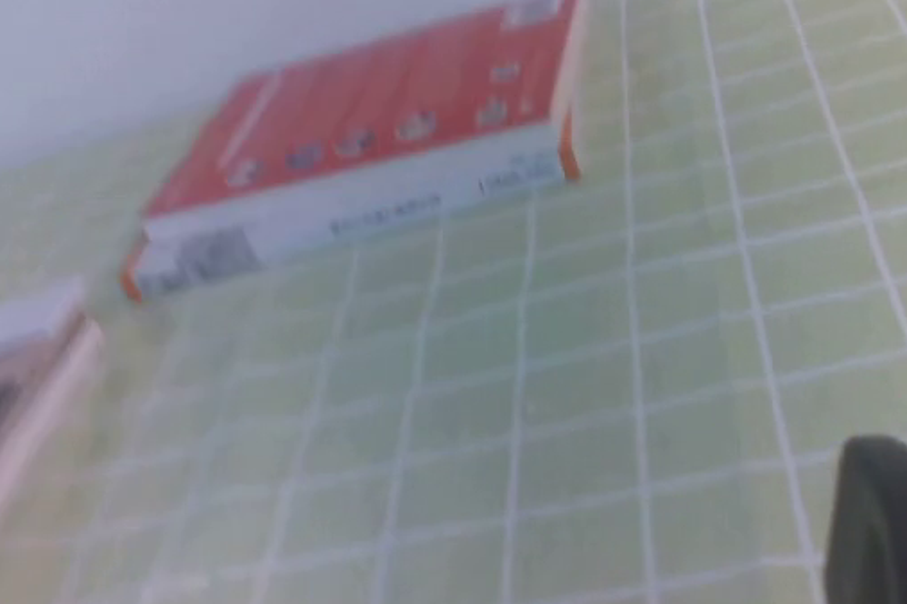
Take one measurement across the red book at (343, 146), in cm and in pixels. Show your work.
Physical size ~ 25.2 cm
Edge pixels: (149, 202), (578, 80)
Size in pixels = sqrt((578 - 149)**2 + (202 - 80)**2) = 446 px
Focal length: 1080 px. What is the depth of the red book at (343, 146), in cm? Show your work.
Distance from the camera = focal length * physical size / size in pixels = 1080 * 25.2 / 446 = 61.0 cm
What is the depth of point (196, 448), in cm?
47.0
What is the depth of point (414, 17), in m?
0.767
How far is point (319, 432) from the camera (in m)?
0.447
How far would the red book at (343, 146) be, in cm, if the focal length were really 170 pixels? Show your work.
Distance from the camera = focal length * physical size / size in pixels = 170 * 25.2 / 446 = 9.6 cm
